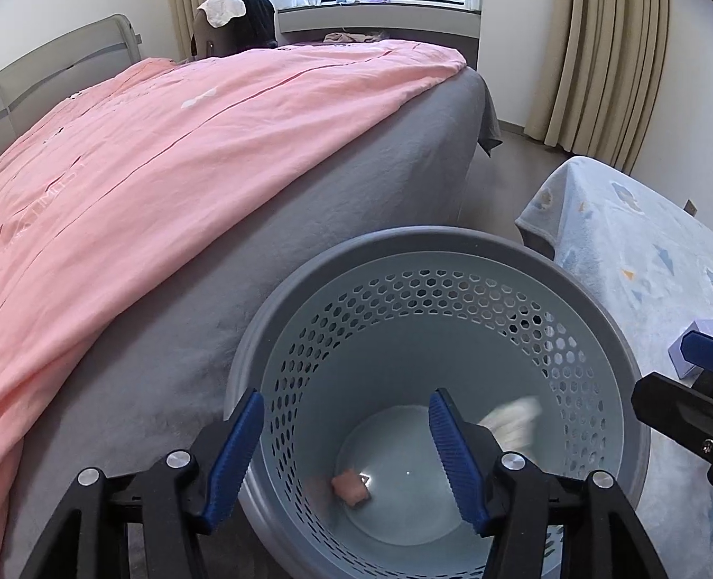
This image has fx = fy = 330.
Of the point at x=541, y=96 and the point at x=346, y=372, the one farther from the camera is the point at x=541, y=96.
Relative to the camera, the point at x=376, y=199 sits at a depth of 0.310 m.
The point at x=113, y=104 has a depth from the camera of 0.754 m.
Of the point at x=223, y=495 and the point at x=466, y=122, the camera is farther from the point at x=466, y=122.
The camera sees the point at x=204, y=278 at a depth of 0.203 m.
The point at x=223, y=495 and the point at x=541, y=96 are 2.047 m apart.
